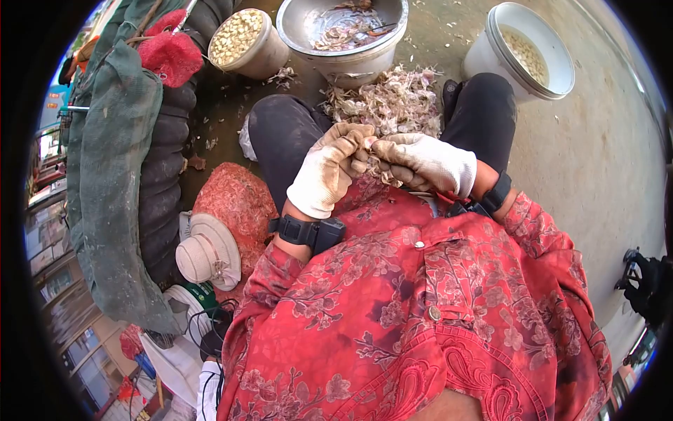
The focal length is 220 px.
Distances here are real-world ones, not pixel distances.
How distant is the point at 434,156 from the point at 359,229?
0.153 metres

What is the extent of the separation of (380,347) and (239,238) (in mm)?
677

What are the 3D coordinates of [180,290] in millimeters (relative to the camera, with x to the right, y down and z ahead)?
(-769, 342, 687)

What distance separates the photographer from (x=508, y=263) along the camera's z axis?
0.181m

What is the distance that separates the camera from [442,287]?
158mm

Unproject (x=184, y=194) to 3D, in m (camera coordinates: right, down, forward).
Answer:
(-0.939, -0.106, 0.924)

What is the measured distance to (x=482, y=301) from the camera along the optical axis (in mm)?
151

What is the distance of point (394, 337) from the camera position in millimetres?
154

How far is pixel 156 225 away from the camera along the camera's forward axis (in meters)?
0.535

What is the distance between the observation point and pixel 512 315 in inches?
5.23

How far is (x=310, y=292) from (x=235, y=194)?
60.5 cm

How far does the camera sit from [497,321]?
13.0cm

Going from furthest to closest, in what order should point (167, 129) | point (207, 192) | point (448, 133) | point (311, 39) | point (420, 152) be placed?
point (207, 192), point (167, 129), point (311, 39), point (448, 133), point (420, 152)

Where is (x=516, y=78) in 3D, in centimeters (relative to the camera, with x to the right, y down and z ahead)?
(42.9, -35.8, 35.8)

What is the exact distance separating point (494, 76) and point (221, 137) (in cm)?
103.8

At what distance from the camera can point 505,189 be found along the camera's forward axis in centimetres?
22.3

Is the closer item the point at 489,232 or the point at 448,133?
the point at 489,232

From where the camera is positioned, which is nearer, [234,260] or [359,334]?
[359,334]

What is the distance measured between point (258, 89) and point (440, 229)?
0.918 meters

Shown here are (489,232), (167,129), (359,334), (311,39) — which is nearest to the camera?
(359,334)

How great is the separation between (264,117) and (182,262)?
22.42 inches

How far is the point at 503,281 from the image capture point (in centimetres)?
16.0

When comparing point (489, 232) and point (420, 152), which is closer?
point (489, 232)
